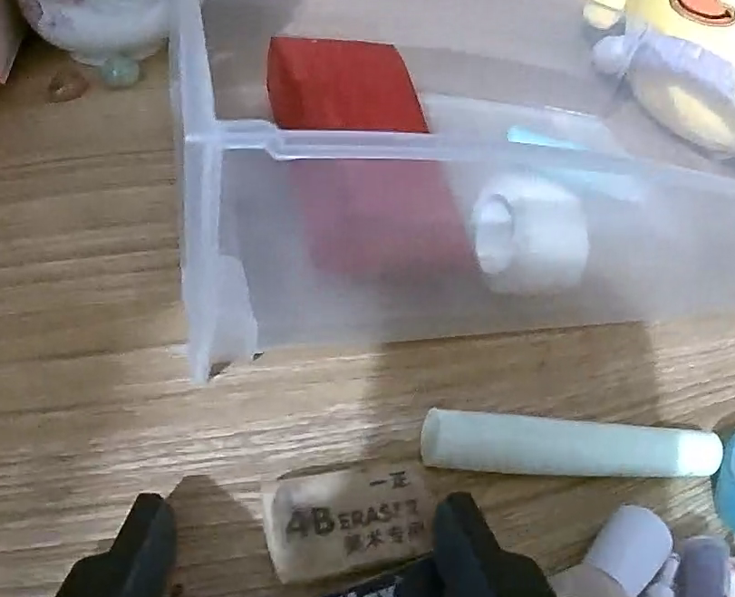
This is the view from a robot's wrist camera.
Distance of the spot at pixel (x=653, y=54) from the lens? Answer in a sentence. The camera is 0.28 m from the spot at pixel (x=653, y=54).
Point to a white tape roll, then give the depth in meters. (x=529, y=233), 0.14 m
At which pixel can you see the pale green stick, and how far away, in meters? (x=570, y=455), 0.14 m
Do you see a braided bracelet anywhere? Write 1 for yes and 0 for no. 0
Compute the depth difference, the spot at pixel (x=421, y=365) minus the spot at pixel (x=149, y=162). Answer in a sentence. My estimate is -0.03 m.
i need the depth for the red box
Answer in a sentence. Its depth is about 0.20 m.
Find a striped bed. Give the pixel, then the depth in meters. I can't find the striped bed in this picture.
